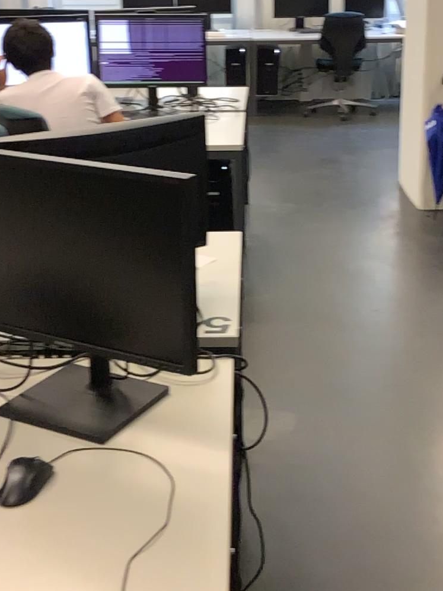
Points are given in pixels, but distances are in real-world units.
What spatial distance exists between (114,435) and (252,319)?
2.32 meters

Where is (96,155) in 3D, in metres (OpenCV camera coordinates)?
(-0.24, -0.27, 1.83)

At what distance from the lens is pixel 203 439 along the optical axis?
1.73 metres

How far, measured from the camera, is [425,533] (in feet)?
8.73

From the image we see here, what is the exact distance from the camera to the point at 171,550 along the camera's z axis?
1.44m

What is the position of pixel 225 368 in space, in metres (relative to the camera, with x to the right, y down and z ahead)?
(0.01, 0.16, 2.07)

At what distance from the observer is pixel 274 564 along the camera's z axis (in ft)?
8.37

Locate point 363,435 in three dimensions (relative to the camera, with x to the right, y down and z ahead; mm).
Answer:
(468, 460, 3176)

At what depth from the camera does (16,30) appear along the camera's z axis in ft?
14.1

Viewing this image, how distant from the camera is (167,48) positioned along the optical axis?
465 cm

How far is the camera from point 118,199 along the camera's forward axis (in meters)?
1.64

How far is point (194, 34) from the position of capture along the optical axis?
184 inches

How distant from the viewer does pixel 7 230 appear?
1802 mm
